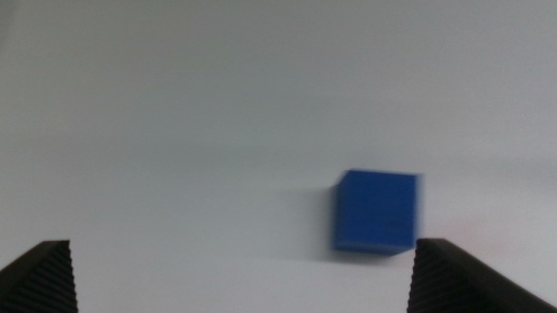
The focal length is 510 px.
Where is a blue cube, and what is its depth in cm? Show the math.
Pixel: (375, 200)
Opposite edges: (336, 211), (416, 214)
Span in pixels = √((416 − 336)² + (214 − 211)²) = 80 px
Real span ≈ 5.3 cm
Distance = focal length × real span / span in pixels = 510 × 5.3 / 80 = 33.8 cm
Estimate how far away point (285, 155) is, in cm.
42.1
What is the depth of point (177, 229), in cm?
39.4
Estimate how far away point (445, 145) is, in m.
0.426
